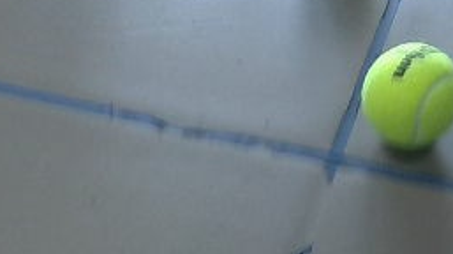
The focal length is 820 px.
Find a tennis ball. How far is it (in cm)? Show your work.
Position in the image: (413, 85)
Endpoints: (377, 129), (448, 58)
Apparent size = sqrt((448 - 377)**2 + (129 - 58)**2) = 100 px
Real size ~ 6.7 cm
Distance from the camera = focal length * real size / apparent size = 820 * 6.7 / 100 = 54.9 cm
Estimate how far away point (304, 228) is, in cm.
54.4
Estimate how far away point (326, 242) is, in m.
0.535
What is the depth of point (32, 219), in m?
0.565
